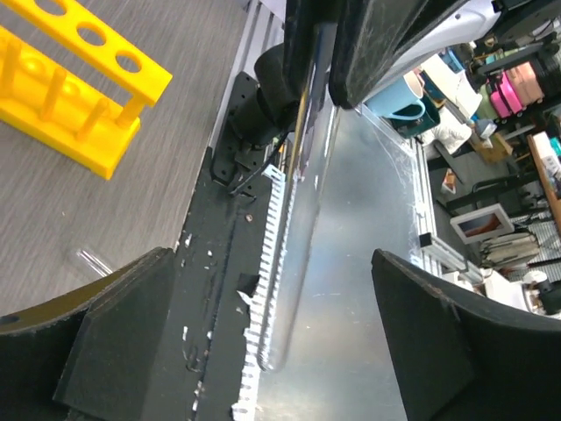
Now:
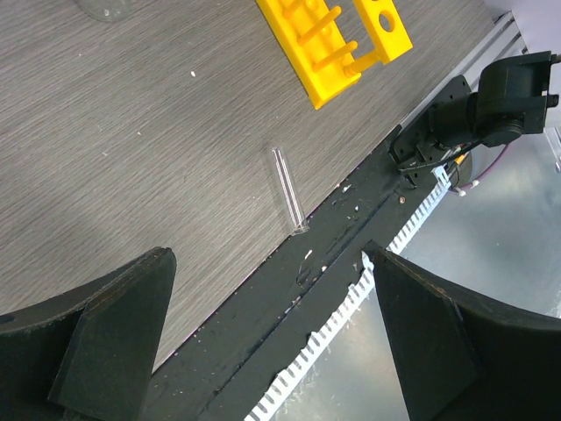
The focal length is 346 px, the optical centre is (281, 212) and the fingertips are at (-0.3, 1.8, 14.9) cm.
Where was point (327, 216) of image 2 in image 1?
[183, 281]
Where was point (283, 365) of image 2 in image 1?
out of view
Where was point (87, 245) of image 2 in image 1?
out of view
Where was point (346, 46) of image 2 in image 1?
[104, 97]
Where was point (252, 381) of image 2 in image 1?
out of view
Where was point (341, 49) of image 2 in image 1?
[100, 102]
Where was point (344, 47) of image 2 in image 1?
[103, 99]
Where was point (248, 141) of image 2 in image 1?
[40, 262]
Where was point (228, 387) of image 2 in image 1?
out of view
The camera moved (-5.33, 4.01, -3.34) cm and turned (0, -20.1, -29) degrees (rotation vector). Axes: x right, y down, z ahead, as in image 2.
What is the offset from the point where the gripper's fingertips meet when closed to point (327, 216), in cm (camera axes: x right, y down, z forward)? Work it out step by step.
Match in image 1: (183, 281)
Lens distortion: small
Corrected for the turn = (183, 281) rotated by (0, 20.1, 29) degrees = (282, 254)
Parallax in x = 282 - 327 = -45 px
Pixels from centre = 282 - 281 = 1 px
Depth = (focal length · move right - pixels from centre · move ahead) / parallax = (346 · (-5.33) - 1 · (-3.34)) / (-45) = (-1844.18 - (-3.34)) / (-45) = -1840.84 / (-45) = 40.9 cm
Right of the camera = (x - centre x) · depth / focal length = (327 - 281) · 40.9 / 346 = 5.4 cm
Down from the camera = (y - centre y) · depth / focal length = (216 - 212) · 40.9 / 346 = 0.5 cm
From the fingertips = (right, down, depth) - fingertips = (5.4, 0.5, 40.9) - (-0.3, 1.8, 14.9) = (5.7, -1.3, 26.0) cm
If I closed now, would that point be between the fingertips? no
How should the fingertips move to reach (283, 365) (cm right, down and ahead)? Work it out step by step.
Match in image 1: out of view, so can't triangulate
Depth by eye ≈ 36.8 cm
Right of the camera = (x - centre x) · depth / focal length = (283 - 281) · 36.8 / 346 = 0.2 cm
Down from the camera = (y - centre y) · depth / focal length = (365 - 212) · 36.8 / 346 = 16.3 cm
From the fingertips = (right, down, depth) - fingertips = (0.2, 16.3, 36.8) - (-0.3, 1.8, 14.9) = (0.5, 14.5, 21.9) cm
If I closed now, would that point be between the fingertips? no
